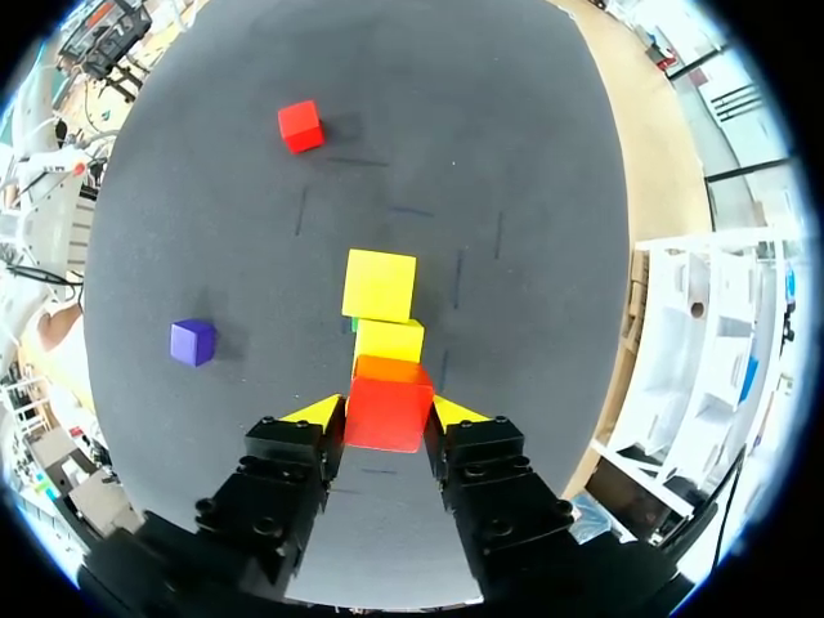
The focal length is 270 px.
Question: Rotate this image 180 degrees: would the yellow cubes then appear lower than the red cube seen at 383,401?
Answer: Yes.

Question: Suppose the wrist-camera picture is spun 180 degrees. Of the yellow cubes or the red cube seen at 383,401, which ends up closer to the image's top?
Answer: The red cube.

